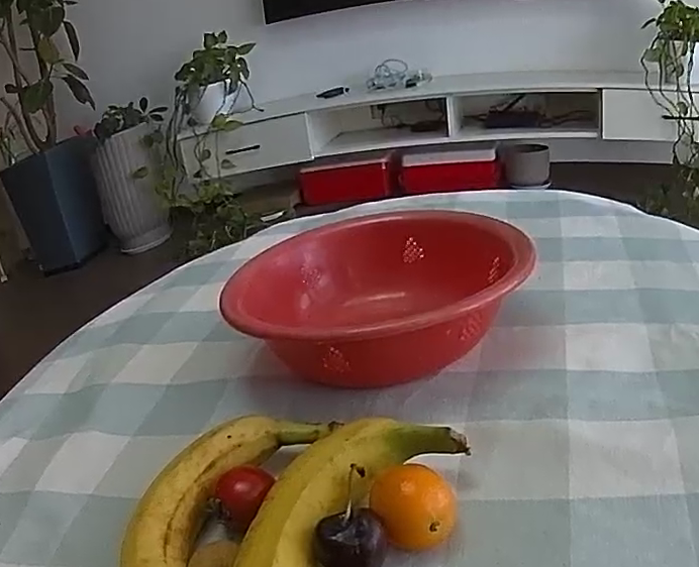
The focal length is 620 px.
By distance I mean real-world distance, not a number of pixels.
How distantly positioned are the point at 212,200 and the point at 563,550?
2.213m

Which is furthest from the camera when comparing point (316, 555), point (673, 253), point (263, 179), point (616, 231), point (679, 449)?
point (263, 179)

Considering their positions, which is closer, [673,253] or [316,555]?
[316,555]

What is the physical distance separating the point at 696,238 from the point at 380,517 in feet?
1.367

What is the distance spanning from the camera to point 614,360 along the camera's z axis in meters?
0.339

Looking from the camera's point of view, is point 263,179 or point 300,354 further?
point 263,179

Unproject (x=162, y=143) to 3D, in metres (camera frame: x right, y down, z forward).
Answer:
(-0.745, -0.573, 2.323)

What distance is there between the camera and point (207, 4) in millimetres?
2307

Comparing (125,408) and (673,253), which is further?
(673,253)

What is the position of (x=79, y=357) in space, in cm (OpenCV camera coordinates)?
(-23.7, 4.7, 50.4)

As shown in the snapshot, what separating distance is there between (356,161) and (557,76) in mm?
780

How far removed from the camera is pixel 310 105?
218.6 centimetres

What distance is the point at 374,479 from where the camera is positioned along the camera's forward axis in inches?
9.95

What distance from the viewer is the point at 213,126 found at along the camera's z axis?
2.187 metres

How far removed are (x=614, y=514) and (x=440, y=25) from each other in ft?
7.428

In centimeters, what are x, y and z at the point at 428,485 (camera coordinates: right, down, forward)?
(3.1, 8.1, 23.8)

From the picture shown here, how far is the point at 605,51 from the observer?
81.44 inches

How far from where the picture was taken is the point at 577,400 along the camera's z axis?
0.311m

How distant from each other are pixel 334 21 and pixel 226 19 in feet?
1.420

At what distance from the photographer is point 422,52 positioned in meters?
2.271

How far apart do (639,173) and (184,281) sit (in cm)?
202.0

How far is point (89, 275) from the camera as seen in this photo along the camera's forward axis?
7.991 ft

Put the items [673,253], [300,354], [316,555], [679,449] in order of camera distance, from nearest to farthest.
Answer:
[316,555], [679,449], [300,354], [673,253]
